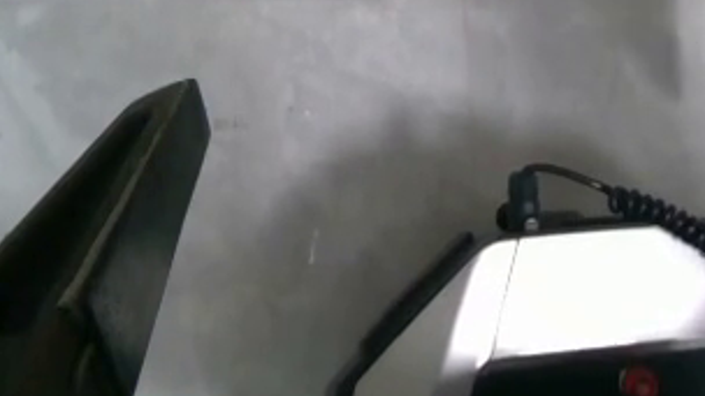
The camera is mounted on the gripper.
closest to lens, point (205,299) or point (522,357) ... point (522,357)
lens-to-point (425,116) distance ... 82 cm
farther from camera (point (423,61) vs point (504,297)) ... point (423,61)
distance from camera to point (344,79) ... 81 cm
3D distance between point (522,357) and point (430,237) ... 26 cm
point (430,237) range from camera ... 82 cm
